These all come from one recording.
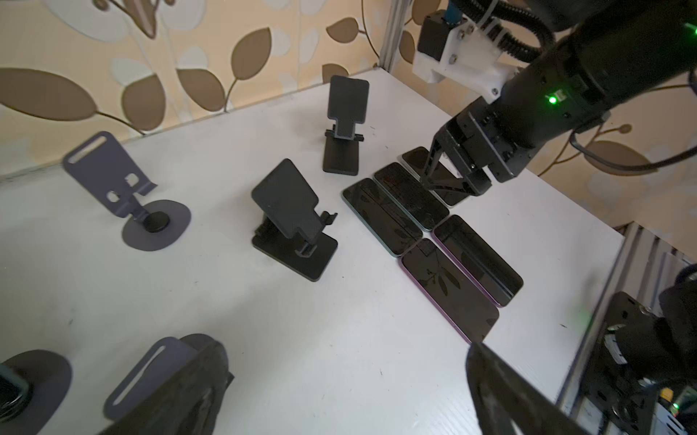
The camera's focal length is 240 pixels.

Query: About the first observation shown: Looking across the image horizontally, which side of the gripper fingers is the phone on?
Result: right
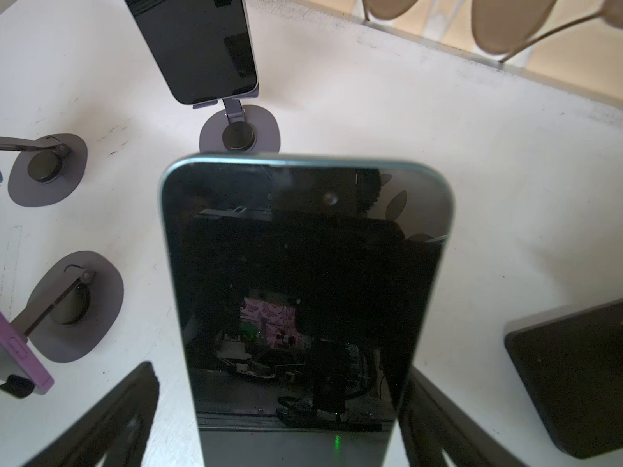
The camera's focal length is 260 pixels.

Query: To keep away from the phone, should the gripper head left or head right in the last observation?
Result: right
